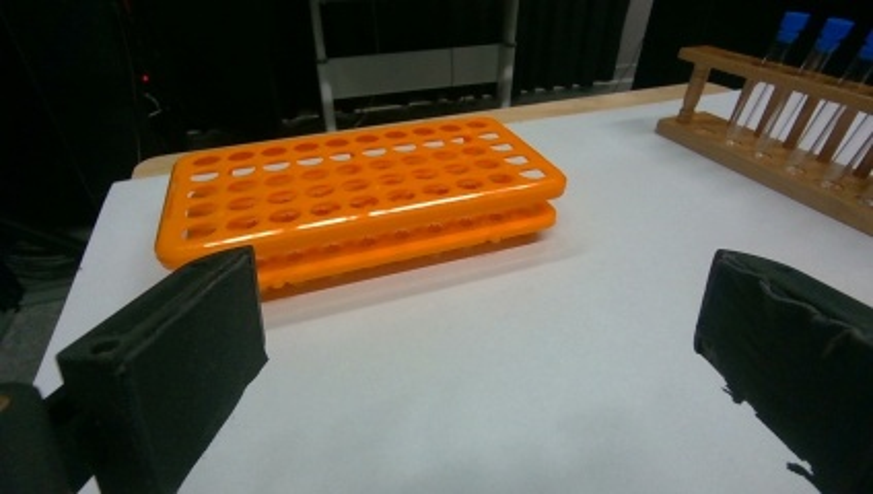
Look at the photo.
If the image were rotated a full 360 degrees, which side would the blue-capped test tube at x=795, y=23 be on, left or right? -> right
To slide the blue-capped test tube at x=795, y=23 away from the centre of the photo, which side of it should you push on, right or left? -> left
